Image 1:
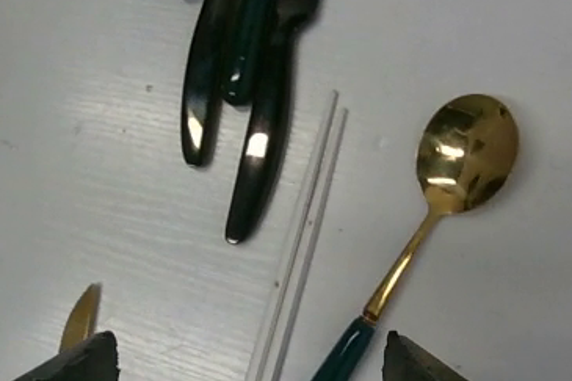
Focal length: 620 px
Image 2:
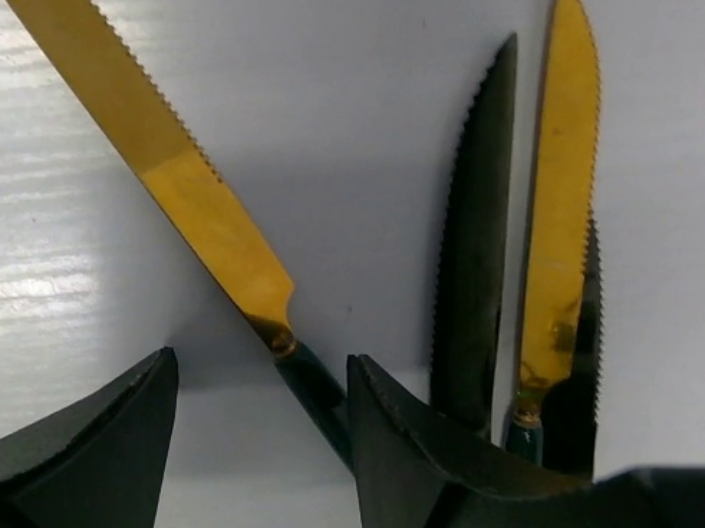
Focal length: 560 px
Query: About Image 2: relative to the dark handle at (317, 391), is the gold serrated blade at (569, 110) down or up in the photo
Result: up
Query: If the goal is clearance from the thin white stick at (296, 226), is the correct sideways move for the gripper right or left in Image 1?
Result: left
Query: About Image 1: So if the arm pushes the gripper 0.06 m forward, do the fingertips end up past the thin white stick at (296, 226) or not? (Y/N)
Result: N
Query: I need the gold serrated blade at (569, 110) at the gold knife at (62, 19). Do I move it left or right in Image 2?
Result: left
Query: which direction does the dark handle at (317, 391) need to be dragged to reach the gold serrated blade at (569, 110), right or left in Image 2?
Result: right
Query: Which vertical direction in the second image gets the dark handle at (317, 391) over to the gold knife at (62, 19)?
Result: up
